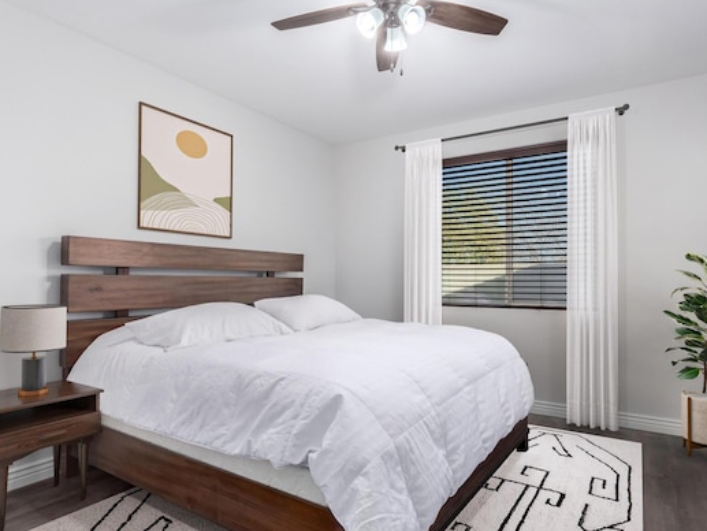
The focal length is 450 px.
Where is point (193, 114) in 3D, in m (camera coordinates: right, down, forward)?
(-1.21, -1.15, 3.54)

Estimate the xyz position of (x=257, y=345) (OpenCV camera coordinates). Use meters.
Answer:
(-0.49, 0.41, 2.34)

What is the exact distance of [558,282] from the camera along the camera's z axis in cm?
375

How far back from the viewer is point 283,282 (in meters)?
4.17

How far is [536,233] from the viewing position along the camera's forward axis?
12.7 feet

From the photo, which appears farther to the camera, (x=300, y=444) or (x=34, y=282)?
(x=34, y=282)

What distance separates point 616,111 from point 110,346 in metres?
3.84

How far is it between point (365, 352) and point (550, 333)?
2.31 meters

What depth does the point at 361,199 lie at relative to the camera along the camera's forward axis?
486 cm

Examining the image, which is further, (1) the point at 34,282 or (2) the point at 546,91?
(2) the point at 546,91

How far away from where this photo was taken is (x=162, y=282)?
10.3 ft

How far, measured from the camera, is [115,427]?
2.36 meters

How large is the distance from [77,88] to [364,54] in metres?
1.79

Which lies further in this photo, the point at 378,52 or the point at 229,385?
the point at 378,52

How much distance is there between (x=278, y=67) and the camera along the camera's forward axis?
3.25m

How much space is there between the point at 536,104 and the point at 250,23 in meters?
2.39

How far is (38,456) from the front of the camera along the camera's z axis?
264cm

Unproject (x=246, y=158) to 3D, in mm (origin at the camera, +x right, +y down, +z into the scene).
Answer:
(-914, -926, 3983)

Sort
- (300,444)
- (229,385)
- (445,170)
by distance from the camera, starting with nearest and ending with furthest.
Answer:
(300,444) < (229,385) < (445,170)

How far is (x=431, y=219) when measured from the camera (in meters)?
4.18

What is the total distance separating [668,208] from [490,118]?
1642 millimetres

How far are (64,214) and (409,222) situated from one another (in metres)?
2.71

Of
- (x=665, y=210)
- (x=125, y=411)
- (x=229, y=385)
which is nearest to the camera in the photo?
(x=229, y=385)
